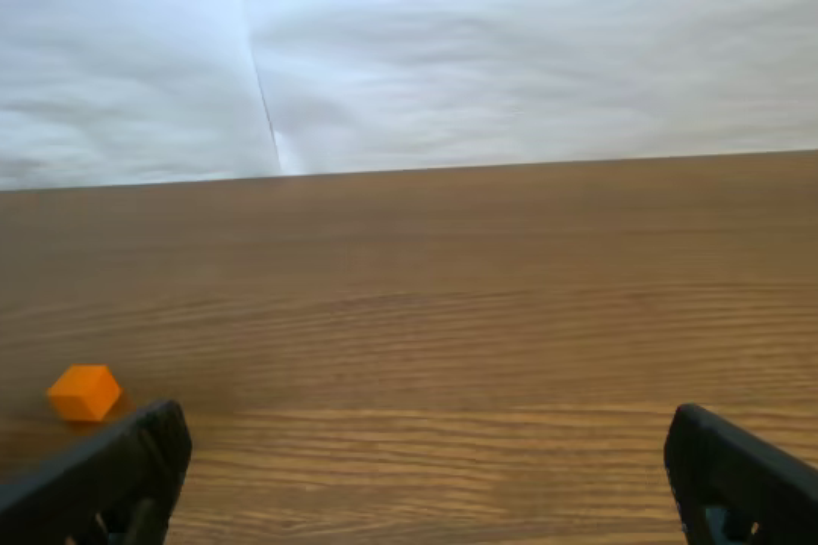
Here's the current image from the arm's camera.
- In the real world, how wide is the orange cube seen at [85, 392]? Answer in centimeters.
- About 4.2 cm across.
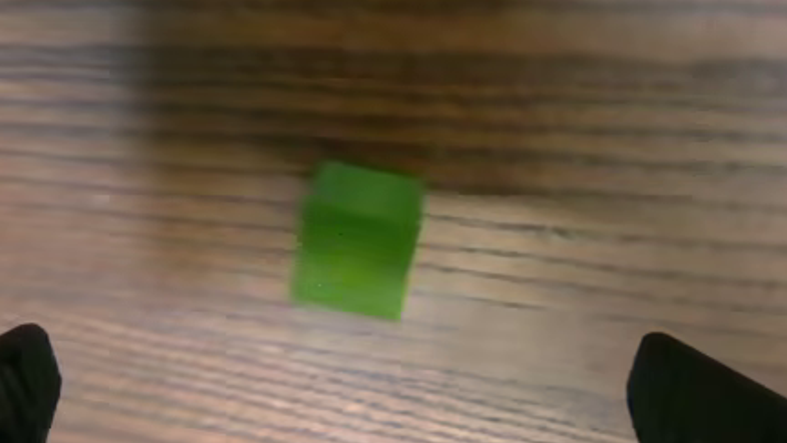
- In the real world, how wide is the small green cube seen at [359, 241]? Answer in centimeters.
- About 2.6 cm across.
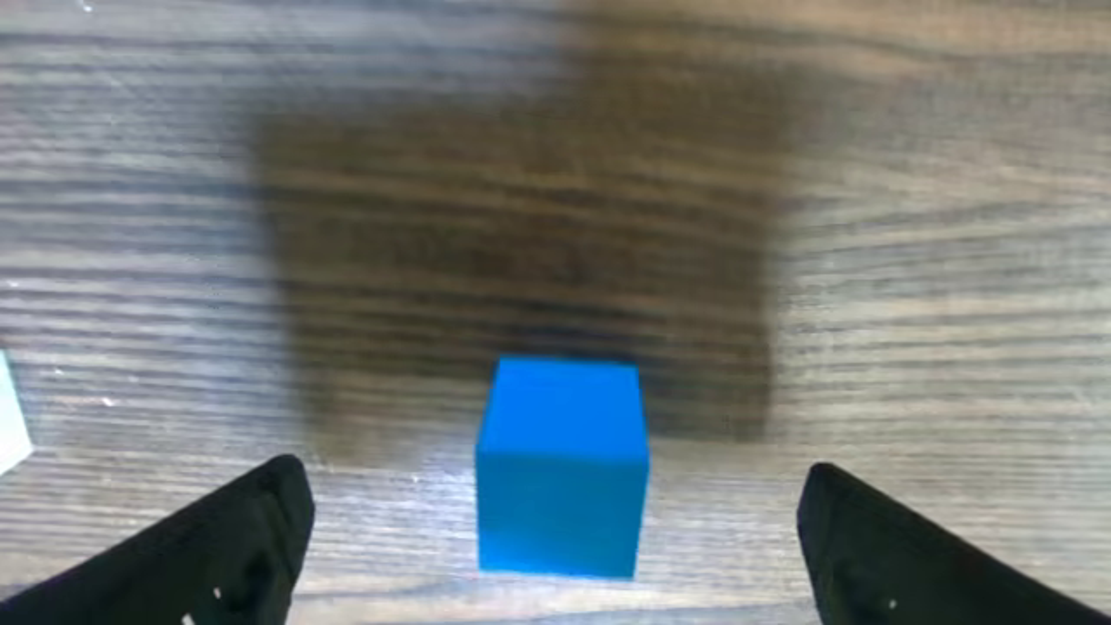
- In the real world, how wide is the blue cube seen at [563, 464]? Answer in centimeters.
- About 2.6 cm across.
